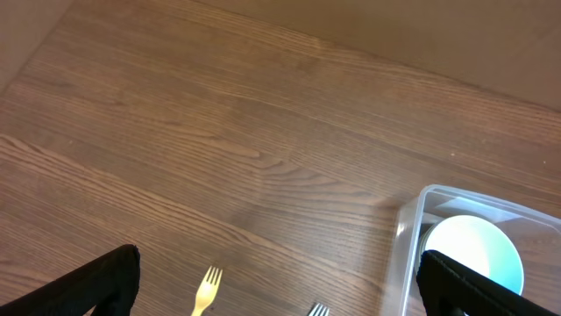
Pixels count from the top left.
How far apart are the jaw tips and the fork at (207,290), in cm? 35.4 cm
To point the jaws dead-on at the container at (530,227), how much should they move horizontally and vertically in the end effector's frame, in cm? Right by 31.7 cm; down by 16.4 cm
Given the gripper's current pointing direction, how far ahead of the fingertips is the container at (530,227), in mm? 214 mm
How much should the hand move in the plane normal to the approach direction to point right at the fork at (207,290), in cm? Left by 10.5 cm; down by 26.8 cm
